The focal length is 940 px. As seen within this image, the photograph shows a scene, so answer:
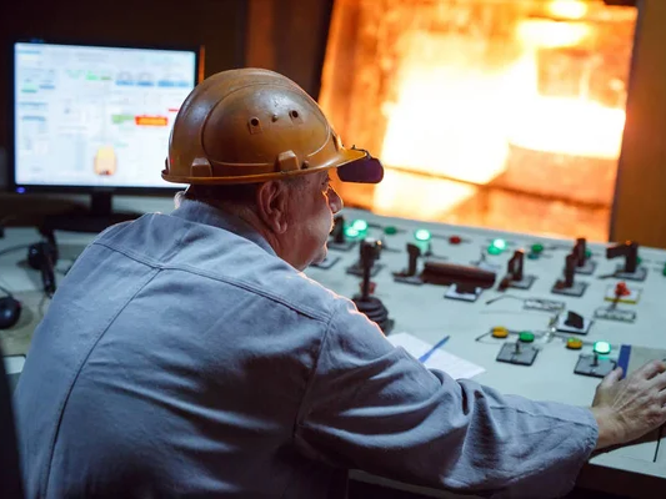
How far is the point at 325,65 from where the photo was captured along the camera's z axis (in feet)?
12.1

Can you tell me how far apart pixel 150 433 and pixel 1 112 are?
2.12 meters

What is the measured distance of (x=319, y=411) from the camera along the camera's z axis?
1250 millimetres

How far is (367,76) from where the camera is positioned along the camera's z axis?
3653 mm

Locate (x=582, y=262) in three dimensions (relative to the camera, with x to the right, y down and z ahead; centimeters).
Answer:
(66, 3, 248)

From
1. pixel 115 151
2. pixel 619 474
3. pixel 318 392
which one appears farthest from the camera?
pixel 115 151

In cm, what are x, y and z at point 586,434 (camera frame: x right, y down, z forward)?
(40, 29, 147)

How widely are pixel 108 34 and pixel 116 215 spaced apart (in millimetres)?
740

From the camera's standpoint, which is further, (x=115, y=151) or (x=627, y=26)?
(x=627, y=26)

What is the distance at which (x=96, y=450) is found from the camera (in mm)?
1191

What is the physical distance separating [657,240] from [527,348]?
4.47 feet

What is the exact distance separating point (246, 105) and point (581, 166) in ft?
7.11

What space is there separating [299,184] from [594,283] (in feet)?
3.89

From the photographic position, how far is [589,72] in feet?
10.6

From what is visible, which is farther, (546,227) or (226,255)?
(546,227)

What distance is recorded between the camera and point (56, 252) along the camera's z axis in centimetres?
241

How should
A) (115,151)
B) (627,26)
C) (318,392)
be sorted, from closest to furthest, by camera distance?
(318,392), (115,151), (627,26)

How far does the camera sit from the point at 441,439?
131 centimetres

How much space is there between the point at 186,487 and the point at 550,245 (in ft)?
5.66

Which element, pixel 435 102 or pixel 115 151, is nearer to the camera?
pixel 115 151

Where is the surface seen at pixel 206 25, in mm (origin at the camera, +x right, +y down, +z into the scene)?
(-433, -770, 3219)

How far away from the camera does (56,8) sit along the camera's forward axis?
304cm

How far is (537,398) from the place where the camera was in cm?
173
